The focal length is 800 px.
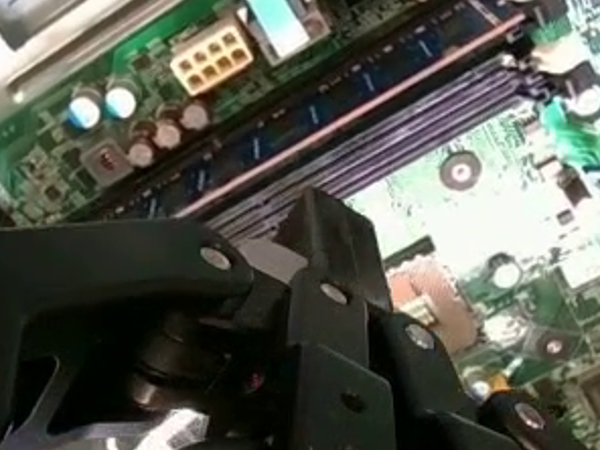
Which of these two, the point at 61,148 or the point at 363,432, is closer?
the point at 363,432

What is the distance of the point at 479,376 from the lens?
267 millimetres

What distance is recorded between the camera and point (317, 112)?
0.193 m

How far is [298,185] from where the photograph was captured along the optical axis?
0.223 m

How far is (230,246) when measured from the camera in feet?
0.399

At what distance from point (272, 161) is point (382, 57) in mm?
40

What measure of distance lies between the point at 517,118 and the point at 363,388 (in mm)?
148

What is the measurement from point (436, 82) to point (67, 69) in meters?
0.098

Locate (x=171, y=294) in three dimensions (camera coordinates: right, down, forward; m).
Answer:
(-0.016, 0.009, 0.102)

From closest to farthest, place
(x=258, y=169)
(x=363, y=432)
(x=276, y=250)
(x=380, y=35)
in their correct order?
(x=363, y=432) → (x=276, y=250) → (x=258, y=169) → (x=380, y=35)

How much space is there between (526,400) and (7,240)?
78mm

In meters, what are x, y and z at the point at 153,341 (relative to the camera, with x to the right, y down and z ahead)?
(-0.020, 0.016, 0.107)

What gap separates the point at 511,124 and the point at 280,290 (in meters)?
0.126

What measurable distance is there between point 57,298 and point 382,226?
15.9 centimetres

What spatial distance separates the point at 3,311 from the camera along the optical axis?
80mm

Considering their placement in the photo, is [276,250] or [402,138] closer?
[276,250]

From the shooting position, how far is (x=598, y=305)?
258mm

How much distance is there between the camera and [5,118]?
21.9 centimetres

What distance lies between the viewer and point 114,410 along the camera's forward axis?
102mm

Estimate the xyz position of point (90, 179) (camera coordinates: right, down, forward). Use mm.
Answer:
(-58, -13, 222)

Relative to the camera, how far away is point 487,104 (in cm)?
21.4

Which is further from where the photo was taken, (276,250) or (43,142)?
(43,142)

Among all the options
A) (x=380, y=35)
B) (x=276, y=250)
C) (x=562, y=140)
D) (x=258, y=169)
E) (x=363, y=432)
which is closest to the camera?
(x=363, y=432)
